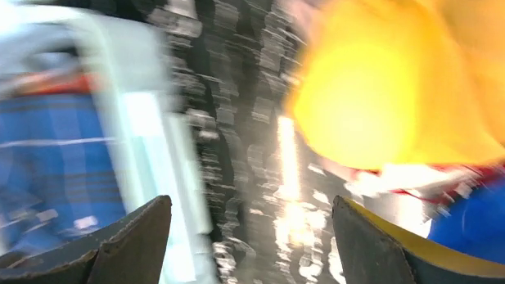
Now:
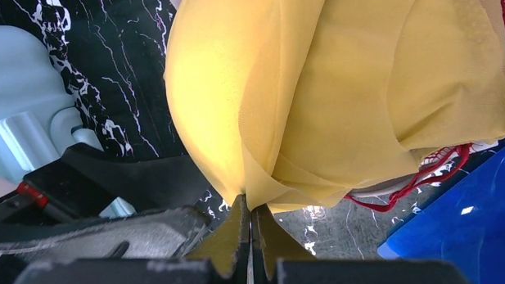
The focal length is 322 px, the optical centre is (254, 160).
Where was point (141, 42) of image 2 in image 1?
[244, 52]
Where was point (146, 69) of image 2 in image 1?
[242, 73]
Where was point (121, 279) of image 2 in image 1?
on the gripper
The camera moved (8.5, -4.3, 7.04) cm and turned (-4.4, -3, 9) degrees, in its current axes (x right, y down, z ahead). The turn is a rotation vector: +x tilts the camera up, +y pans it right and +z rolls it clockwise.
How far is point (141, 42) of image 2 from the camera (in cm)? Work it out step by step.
Same point in image 1: (244, 52)
Lens distortion: small
Corrected for the turn = (244, 52) rotated by (4.4, 3, -9) degrees = (242, 26)
Disparity in x = 242 - 141 = 101 px
Pixels from centre = 242 - 254 = -12 px
Depth = (focal length * move right - pixels from centre * move ahead) / disparity = (322 * 8.5 - (-12) * 7.04) / 101 = (2737 - (-84.48)) / 101 = 2821.48 / 101 = 27.9 cm
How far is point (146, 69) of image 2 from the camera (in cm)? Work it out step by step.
Same point in image 1: (242, 73)
Lens distortion: small
Corrected for the turn = (242, 73) rotated by (4.4, 3, -9) degrees = (243, 48)
Disparity in x = 243 - 146 = 97 px
Pixels from centre = 243 - 254 = -11 px
Depth = (focal length * move right - pixels from centre * move ahead) / disparity = (322 * 8.5 - (-11) * 7.04) / 97 = (2737 - (-77.44)) / 97 = 2814.44 / 97 = 29.0 cm
